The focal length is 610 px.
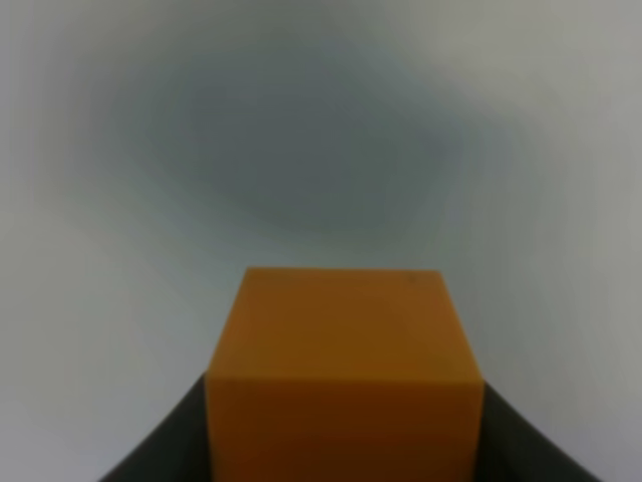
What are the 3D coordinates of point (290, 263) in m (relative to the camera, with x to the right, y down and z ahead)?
(-0.011, 0.010, 0.226)

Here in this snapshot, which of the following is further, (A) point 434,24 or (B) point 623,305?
(B) point 623,305

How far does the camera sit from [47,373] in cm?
25.6

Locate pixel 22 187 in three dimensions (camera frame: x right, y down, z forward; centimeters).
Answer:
(-10.9, -1.8, 22.5)

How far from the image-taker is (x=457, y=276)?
0.728 feet

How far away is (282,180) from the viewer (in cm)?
21.5

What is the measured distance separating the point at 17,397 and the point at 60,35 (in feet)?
0.503

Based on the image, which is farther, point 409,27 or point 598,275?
point 598,275

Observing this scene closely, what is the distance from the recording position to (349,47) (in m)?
0.196

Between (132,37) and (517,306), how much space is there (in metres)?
0.163

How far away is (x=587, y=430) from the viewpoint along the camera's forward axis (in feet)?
0.792

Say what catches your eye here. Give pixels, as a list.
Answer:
- orange cube [341, 373]

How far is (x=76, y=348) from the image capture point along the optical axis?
25.0cm

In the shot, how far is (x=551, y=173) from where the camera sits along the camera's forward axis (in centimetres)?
20.5

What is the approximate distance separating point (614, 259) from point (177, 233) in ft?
0.511

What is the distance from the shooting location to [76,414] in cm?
26.3

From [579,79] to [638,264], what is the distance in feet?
0.225

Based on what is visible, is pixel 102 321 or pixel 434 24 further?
pixel 102 321
